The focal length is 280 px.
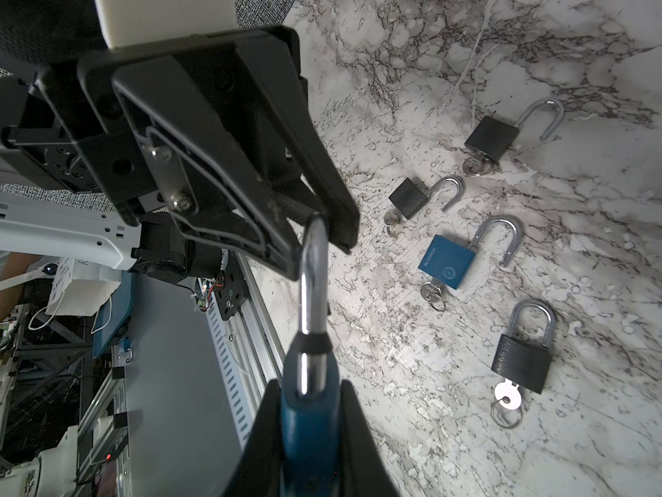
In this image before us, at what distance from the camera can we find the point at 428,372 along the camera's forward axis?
0.262 meters

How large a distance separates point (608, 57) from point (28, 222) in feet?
1.842

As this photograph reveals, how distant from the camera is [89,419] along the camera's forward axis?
0.719 meters

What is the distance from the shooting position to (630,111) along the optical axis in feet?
0.684

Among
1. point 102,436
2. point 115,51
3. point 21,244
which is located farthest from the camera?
point 102,436

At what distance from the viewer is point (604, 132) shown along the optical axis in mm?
215

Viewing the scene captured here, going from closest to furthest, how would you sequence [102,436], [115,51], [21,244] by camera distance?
1. [115,51]
2. [21,244]
3. [102,436]

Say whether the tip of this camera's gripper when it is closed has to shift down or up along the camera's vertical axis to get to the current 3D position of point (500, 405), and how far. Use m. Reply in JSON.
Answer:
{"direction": "down", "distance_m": 0.066}

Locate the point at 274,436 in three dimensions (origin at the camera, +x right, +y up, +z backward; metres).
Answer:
(-0.014, -0.042, -0.067)

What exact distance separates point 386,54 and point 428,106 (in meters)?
0.104

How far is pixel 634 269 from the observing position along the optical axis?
19.6 centimetres

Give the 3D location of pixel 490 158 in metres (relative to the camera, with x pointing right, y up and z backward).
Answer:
(0.141, 0.075, -0.253)

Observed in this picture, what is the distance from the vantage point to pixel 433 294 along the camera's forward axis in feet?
0.854

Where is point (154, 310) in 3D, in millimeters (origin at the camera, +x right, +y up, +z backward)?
(-418, -136, -639)

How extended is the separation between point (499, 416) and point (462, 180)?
0.188 m

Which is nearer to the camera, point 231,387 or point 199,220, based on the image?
point 199,220

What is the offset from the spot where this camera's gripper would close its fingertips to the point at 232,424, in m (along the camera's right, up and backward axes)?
(-0.138, -0.193, -0.311)

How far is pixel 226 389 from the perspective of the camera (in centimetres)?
42.8

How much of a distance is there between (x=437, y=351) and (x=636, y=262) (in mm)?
146

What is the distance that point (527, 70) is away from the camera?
0.826 feet

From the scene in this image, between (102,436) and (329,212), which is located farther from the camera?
(102,436)

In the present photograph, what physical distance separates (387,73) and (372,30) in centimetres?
7.9

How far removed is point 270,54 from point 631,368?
0.269 metres

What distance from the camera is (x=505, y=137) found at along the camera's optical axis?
24.4cm

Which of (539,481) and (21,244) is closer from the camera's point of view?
(539,481)

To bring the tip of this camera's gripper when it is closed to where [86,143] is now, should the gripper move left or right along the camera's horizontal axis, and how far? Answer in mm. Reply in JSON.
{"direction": "left", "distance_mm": 79}

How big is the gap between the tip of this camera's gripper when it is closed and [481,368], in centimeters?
19.7
